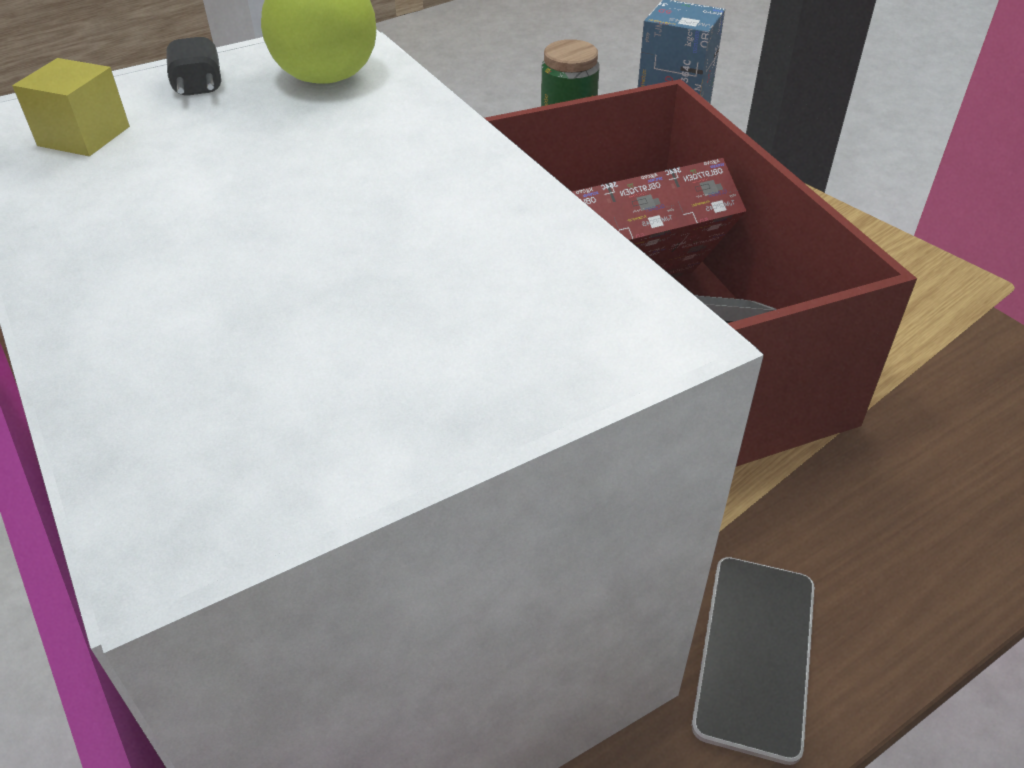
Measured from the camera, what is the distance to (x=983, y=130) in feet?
6.14

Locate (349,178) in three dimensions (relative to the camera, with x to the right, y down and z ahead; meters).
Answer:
(-0.096, -0.122, 0.535)

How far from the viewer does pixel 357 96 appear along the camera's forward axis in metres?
0.61

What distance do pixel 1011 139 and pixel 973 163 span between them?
0.318 ft

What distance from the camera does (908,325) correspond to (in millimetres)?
937

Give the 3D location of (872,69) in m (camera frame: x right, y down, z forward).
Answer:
(1.377, -1.201, 3.454)

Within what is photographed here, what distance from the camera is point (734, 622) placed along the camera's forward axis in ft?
2.23

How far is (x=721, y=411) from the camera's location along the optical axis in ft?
1.42

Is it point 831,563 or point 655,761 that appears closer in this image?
point 655,761

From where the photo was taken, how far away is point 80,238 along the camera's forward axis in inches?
19.38

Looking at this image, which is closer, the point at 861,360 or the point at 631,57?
the point at 861,360

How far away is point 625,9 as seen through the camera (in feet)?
12.76

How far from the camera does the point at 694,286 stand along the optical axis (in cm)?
98.3

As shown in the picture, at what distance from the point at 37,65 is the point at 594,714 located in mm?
3293

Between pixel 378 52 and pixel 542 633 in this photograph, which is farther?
pixel 378 52

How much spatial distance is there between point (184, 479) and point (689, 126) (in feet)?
2.45

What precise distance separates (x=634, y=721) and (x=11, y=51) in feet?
10.71
